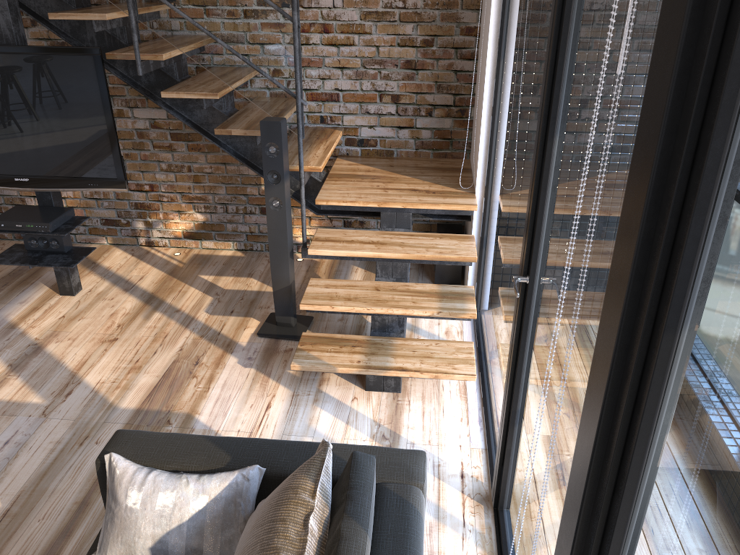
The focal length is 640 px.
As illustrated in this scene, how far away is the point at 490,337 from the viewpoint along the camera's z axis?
10.1ft

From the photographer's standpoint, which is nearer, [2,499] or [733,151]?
[733,151]

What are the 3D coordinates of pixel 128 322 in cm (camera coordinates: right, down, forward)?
(-142, 21, 377)

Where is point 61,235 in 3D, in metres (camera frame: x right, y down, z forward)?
(-1.81, -0.30, 3.75)

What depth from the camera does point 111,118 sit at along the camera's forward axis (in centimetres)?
335

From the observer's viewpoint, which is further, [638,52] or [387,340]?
[387,340]

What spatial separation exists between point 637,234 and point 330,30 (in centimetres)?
346

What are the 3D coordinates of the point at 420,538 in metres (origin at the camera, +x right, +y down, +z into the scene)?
(0.13, 0.66, 1.68)

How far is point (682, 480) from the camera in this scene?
2.74ft

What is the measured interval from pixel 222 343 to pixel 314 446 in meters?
1.75

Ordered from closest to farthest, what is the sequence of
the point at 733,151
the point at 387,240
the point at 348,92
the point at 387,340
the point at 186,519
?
the point at 733,151
the point at 186,519
the point at 387,340
the point at 387,240
the point at 348,92

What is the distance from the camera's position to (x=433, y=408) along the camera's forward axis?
121 inches

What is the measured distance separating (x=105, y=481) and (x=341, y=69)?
2951 millimetres

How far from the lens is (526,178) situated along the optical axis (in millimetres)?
2188

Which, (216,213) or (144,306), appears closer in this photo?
(144,306)

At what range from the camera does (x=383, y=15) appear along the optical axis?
389 centimetres

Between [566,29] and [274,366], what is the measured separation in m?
2.26

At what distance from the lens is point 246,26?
3.07m

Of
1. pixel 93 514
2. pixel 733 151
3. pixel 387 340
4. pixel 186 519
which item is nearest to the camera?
pixel 733 151

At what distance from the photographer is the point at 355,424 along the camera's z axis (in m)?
2.96

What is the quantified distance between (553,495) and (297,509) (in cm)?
64

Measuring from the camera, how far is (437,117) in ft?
13.5

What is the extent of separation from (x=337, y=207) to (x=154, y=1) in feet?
4.48
